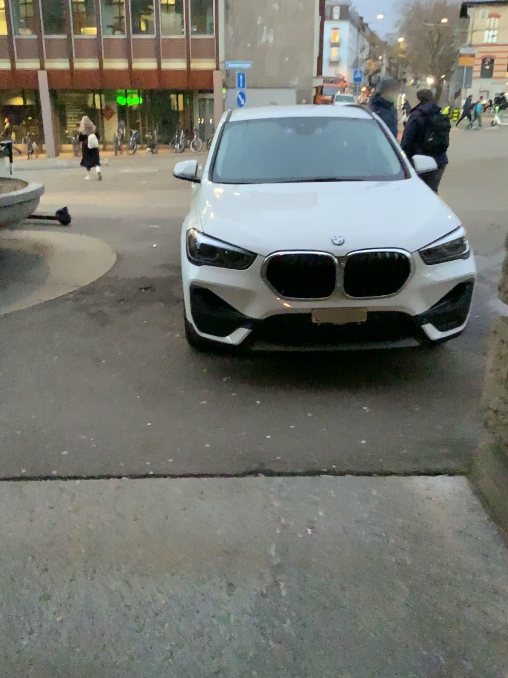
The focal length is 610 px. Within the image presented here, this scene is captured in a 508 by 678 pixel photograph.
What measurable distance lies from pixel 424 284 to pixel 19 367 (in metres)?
2.49

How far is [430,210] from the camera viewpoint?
3.69m

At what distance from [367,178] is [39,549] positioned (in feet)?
10.8

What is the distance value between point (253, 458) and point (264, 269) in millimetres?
1167

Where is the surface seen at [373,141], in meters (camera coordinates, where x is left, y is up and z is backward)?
(-0.93, 1.54, -4.72)

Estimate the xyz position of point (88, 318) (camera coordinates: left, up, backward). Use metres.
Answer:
(1.28, 0.16, -4.65)

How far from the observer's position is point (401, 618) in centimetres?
188

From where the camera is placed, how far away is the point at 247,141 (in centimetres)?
468

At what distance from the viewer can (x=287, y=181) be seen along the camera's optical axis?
4.31 meters

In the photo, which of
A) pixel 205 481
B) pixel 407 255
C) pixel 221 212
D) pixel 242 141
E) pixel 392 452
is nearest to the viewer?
pixel 205 481

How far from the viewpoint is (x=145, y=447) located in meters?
2.86

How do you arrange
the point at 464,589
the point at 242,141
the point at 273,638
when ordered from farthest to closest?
the point at 242,141 > the point at 464,589 > the point at 273,638

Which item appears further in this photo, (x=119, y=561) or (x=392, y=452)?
(x=392, y=452)

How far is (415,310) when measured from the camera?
3389 millimetres

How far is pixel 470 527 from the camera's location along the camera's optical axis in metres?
2.29

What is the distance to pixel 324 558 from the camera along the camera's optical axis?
2.13m

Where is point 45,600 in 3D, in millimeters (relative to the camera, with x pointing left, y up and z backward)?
(658, -824, -1929)

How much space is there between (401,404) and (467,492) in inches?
33.7

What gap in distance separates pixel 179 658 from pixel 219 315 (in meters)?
2.08

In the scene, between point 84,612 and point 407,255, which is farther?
point 407,255

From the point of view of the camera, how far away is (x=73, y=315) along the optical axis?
471 centimetres

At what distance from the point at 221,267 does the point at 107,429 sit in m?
1.13

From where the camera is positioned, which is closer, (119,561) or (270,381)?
(119,561)
